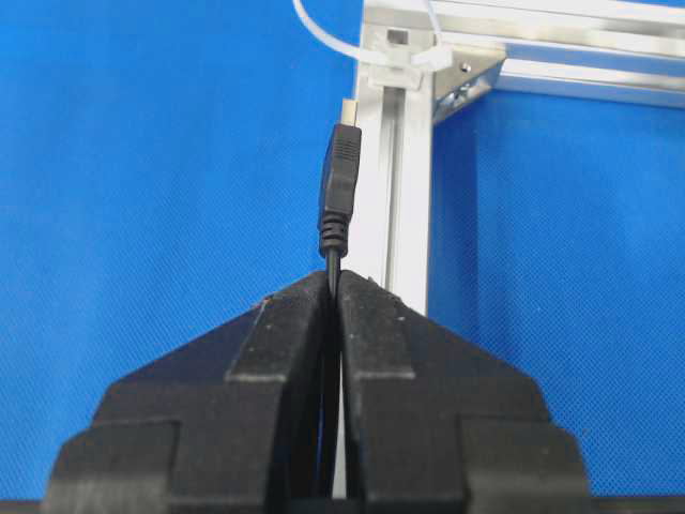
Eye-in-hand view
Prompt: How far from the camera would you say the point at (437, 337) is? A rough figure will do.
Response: 4 in

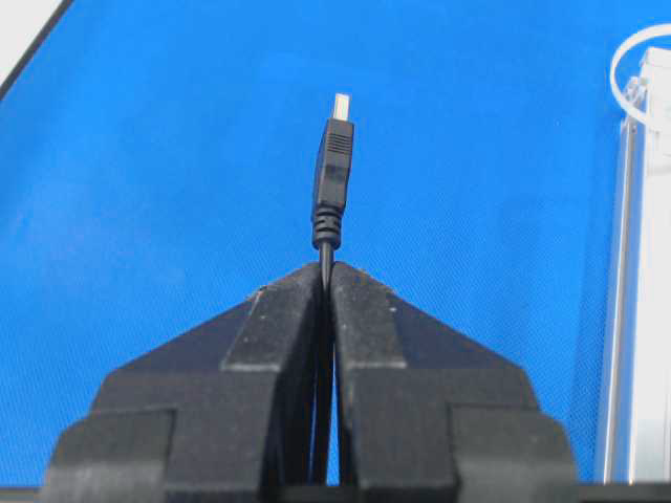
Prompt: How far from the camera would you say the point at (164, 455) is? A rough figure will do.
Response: 3 in

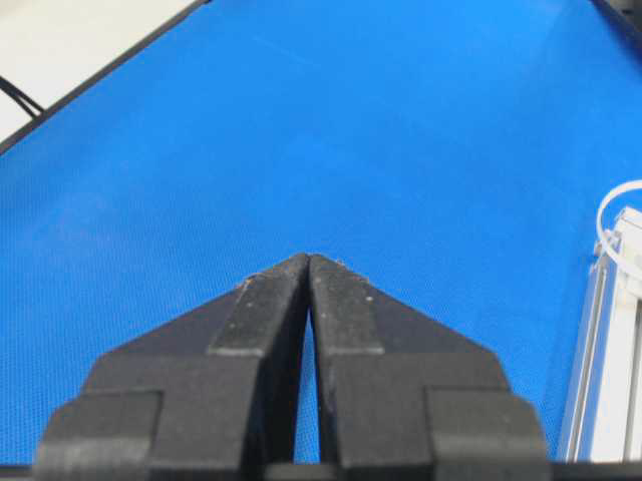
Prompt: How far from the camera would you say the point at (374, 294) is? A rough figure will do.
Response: 5 in

